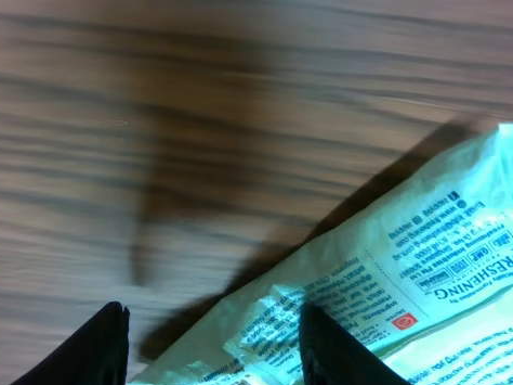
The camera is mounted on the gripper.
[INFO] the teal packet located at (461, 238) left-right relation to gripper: right
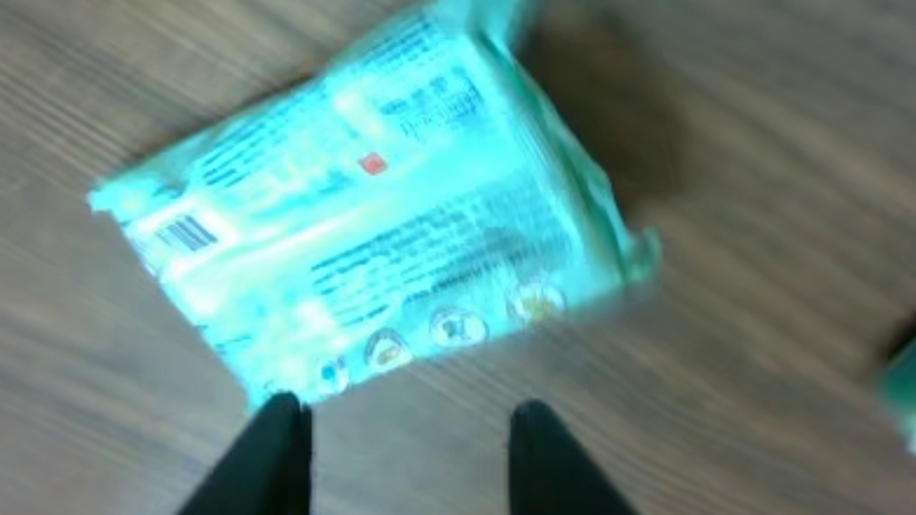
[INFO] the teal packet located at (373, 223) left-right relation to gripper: left
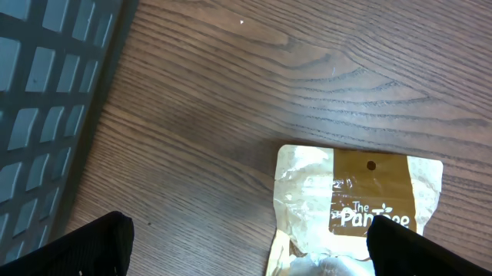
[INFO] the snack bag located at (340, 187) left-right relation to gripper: right
